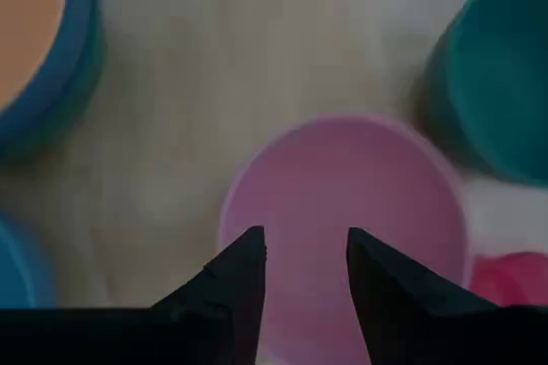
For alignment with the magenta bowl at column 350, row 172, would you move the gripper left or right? right
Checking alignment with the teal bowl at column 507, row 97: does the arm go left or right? right
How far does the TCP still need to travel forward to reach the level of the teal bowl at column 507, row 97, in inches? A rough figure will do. 7 in
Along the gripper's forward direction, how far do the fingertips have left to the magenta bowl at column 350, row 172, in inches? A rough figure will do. 5 in
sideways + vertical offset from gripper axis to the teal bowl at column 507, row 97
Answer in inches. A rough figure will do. 7 in right; 1 in up
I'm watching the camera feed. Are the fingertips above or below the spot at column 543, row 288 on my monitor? above
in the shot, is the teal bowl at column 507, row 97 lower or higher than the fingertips higher
